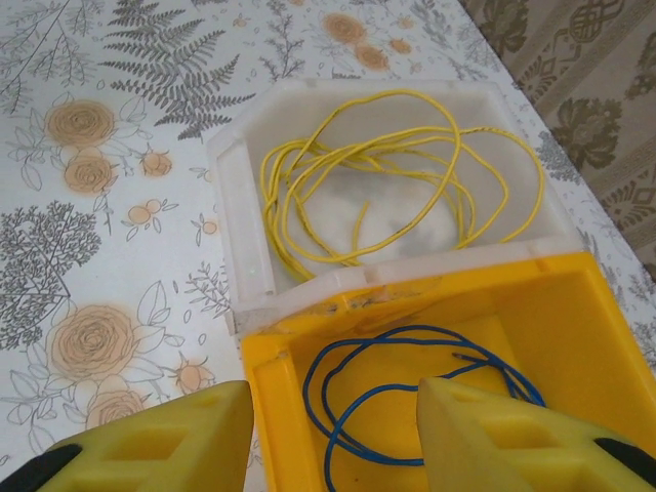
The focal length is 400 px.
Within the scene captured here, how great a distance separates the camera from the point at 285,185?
256 millimetres

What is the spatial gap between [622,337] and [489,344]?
0.078 meters

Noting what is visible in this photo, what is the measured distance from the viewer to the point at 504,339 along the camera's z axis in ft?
0.839

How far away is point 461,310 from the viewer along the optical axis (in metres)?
0.215

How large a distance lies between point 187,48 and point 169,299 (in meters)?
0.206

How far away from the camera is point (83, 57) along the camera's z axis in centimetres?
28.5

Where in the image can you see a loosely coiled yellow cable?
(359, 151)

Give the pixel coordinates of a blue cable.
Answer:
[420, 329]

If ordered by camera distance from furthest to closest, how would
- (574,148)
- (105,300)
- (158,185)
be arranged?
(574,148)
(158,185)
(105,300)

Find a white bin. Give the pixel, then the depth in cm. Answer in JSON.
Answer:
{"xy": [232, 205], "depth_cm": 22.0}

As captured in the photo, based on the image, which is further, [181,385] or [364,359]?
[364,359]

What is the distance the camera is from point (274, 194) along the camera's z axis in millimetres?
231

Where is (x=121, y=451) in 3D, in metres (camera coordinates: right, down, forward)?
(-0.034, 0.033, 0.064)

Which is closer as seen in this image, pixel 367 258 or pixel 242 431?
pixel 242 431

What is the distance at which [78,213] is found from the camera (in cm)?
23.5

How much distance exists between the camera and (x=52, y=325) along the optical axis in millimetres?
206

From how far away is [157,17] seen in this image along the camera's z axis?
0.319 metres

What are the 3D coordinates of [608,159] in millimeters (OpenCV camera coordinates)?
(232, -72, 331)

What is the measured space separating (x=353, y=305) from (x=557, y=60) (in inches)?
12.96

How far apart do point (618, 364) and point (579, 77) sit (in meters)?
0.260
